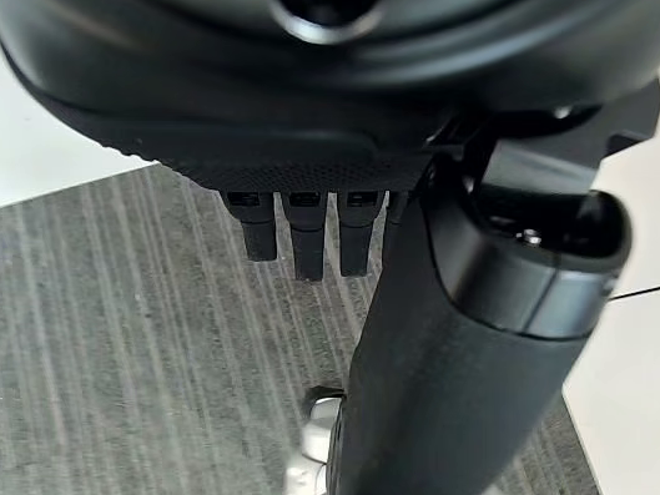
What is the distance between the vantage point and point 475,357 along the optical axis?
0.200 ft

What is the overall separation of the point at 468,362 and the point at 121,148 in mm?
69

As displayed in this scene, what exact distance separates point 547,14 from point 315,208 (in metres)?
0.10

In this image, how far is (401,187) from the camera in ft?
0.29

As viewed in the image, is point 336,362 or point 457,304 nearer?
point 457,304

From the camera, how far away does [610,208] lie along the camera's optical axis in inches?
2.41

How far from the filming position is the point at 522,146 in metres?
0.06

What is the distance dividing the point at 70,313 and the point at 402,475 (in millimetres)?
572

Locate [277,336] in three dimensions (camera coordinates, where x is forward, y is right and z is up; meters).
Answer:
(0.520, -0.072, -0.124)

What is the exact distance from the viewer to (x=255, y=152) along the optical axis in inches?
2.65

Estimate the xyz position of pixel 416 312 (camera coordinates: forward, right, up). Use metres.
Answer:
(0.065, 0.015, -0.012)

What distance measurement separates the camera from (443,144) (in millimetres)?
61

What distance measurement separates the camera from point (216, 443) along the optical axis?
496mm

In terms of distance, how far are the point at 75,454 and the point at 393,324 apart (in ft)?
1.94

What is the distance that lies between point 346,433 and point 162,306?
19.48 inches

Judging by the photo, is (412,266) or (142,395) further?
(142,395)

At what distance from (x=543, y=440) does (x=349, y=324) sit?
0.31m

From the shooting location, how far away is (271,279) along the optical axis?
53.3cm

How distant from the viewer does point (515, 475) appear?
48.7 cm

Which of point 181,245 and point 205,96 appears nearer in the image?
point 205,96

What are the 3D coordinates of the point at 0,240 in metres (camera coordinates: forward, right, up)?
(0.535, -0.458, 0.010)
